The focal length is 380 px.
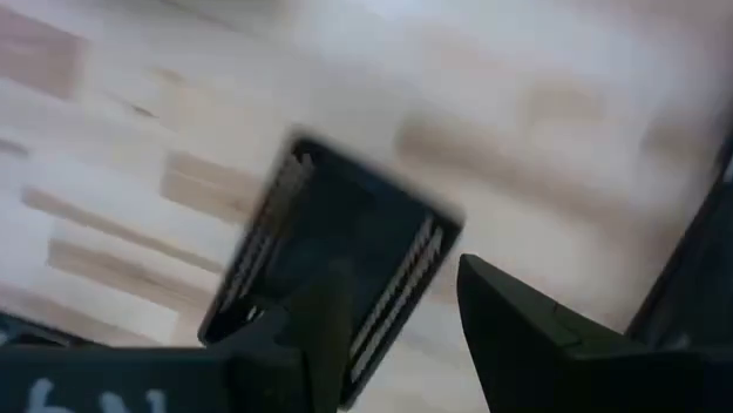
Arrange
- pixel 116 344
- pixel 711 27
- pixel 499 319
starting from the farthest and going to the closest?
pixel 116 344, pixel 711 27, pixel 499 319

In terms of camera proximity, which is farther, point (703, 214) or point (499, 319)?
point (703, 214)

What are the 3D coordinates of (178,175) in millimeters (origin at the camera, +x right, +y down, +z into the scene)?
(-144, -24, 290)

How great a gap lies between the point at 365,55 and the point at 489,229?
0.520ft

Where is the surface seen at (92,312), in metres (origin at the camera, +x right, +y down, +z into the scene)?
(-0.230, 0.089, 0.316)

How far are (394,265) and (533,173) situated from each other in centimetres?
12.5

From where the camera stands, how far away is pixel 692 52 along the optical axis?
258 millimetres

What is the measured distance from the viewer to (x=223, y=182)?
0.951ft

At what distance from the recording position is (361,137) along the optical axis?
0.916 ft

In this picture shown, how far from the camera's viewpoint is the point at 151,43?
27.1cm

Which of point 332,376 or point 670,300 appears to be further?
point 670,300

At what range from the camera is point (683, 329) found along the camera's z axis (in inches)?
10.74

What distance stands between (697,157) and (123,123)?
42.6 centimetres

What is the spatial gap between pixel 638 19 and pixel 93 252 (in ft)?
1.455

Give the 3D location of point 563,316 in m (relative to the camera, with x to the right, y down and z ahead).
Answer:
(0.036, 0.020, 0.067)

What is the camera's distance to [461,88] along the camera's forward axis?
10.60 inches

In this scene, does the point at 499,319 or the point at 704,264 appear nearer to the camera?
the point at 499,319

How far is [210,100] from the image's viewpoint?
10.94 inches

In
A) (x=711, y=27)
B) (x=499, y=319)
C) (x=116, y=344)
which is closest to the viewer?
(x=499, y=319)

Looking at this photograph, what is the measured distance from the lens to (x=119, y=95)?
28.0 cm

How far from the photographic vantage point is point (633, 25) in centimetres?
25.6

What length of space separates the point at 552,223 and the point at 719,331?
0.469 ft

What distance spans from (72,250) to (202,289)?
0.109 meters
